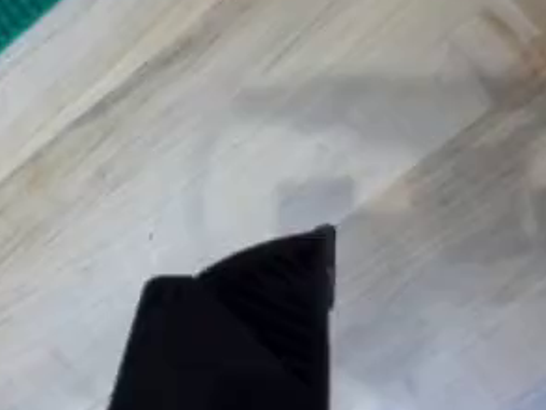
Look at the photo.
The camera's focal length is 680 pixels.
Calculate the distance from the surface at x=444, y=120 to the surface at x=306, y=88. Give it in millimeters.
About 78 millimeters
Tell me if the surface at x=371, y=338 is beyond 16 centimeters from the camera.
Yes
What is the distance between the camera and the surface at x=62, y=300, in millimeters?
About 409 millimeters
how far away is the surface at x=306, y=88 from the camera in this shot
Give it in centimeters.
About 37.5 centimeters
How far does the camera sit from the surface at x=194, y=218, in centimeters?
About 39.1 centimeters
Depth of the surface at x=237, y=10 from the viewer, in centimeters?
About 38.0 centimeters
